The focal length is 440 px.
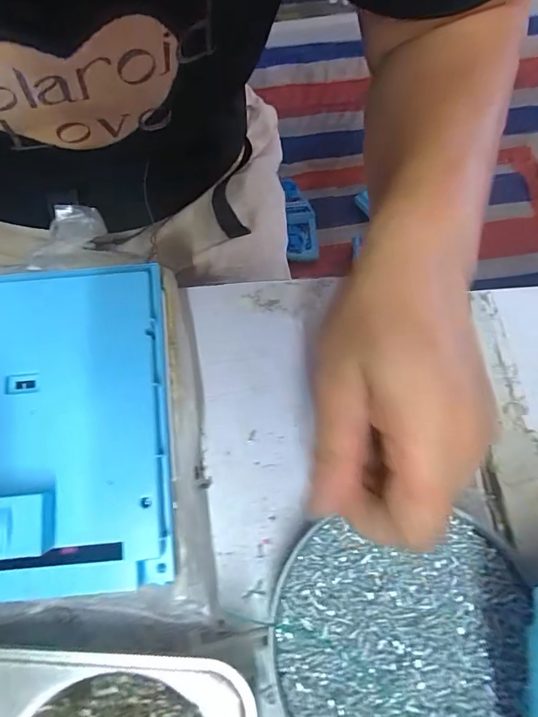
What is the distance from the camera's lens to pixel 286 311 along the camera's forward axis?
0.293 metres

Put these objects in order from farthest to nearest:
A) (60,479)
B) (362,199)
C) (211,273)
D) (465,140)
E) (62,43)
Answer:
(362,199) > (211,273) > (465,140) > (60,479) > (62,43)

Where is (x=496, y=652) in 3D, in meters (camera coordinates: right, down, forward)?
(0.108, 0.142, 0.251)

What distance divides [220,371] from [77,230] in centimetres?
12.9

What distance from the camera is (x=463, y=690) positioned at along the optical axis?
0.244 m

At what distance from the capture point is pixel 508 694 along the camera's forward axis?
9.67 inches

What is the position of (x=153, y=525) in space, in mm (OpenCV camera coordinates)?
(-54, 74, 200)

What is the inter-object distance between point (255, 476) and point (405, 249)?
152 mm

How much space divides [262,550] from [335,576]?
0.040 meters

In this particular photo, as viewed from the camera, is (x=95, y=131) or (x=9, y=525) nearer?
(x=9, y=525)

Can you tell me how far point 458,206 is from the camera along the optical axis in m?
0.222

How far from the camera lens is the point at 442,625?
253mm

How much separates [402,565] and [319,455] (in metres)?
0.102

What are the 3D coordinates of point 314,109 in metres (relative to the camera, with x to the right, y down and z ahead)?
(0.090, -0.527, 0.889)

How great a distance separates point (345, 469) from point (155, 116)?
20.2 centimetres

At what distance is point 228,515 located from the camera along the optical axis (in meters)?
0.261

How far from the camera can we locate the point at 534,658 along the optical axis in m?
0.199

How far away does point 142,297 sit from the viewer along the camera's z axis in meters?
0.223

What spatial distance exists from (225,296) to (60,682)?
21.6 centimetres

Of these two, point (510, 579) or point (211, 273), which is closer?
point (510, 579)

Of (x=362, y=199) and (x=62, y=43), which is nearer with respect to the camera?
(x=62, y=43)

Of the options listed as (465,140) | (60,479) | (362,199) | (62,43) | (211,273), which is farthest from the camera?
(362,199)

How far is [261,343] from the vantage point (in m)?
0.288
